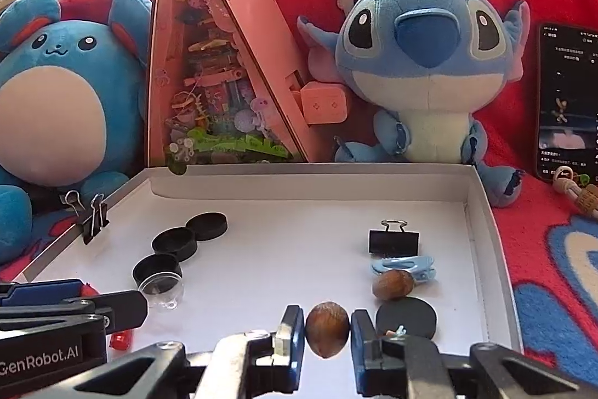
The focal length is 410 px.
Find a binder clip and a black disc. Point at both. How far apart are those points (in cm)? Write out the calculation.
Binder clip: pixel (384, 243), depth ≈ 26.9 cm
Black disc: pixel (208, 226), depth ≈ 31.1 cm
Gap in the image plane ≈ 13.1 cm
Depth gap = 31.1 - 26.9 = 4.2 cm
Distance = sqrt(gap in the image plane^2 + depth gap^2) = sqrt(13.1^2 + 4.2^2) = 13.8 cm
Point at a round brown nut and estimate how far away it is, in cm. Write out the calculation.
Pixel: (396, 283)
Opposite edges: (372, 288), (414, 280)
Size in the image = sqrt((414 - 372)^2 + (288 - 280)^2) = 43 px
Real size ≈ 2.4 cm
Depth = focal length * real size / size in the image = 410 * 2.4 / 43 = 22.9 cm
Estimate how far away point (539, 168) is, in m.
0.359
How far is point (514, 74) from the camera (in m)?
0.329
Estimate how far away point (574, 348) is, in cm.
18.5
